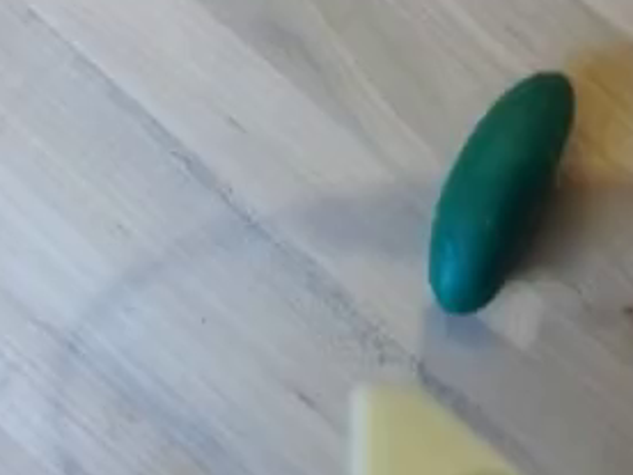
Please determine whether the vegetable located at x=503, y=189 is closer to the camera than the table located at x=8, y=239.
yes
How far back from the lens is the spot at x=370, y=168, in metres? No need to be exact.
0.33 metres
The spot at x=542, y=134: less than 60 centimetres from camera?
yes
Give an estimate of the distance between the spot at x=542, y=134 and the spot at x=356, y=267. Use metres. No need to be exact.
0.09 metres
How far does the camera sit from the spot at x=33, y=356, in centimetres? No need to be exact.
35 centimetres
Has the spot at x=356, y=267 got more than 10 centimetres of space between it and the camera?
yes
